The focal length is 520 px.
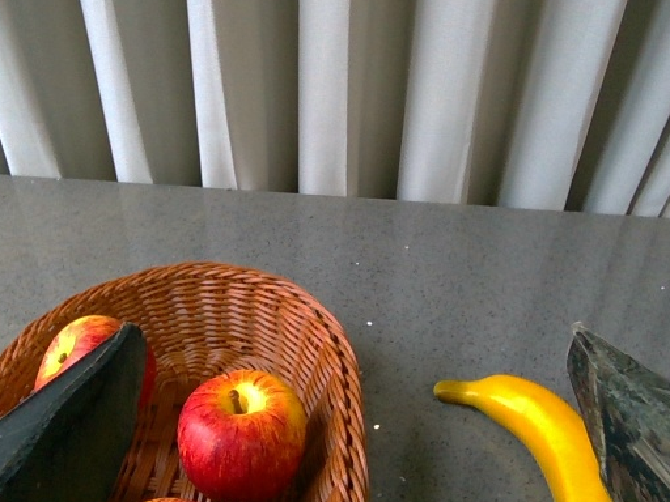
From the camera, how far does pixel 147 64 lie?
609 millimetres

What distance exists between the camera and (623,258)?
59.8cm

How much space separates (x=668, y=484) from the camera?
7.8 cm

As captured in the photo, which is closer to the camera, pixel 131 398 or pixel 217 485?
pixel 131 398

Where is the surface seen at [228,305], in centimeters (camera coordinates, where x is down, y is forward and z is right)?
(4.4, 42.2, -8.7)

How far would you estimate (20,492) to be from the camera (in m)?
0.063

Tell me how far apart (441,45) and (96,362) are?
57.6 centimetres

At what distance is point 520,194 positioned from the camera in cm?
69.6

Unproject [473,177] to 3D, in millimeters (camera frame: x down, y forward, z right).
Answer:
(-97, 688, 179)

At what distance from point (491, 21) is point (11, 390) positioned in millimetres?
557

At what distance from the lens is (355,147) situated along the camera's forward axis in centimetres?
65.2

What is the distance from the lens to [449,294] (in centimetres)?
52.7

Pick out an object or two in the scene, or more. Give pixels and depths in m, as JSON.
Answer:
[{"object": "banana", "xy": [547, 450], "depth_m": 0.347}]

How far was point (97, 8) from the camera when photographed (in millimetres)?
550

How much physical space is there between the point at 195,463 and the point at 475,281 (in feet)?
1.170

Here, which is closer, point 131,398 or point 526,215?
point 131,398

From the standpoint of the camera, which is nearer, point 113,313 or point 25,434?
point 25,434

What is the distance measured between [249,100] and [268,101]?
0.095ft
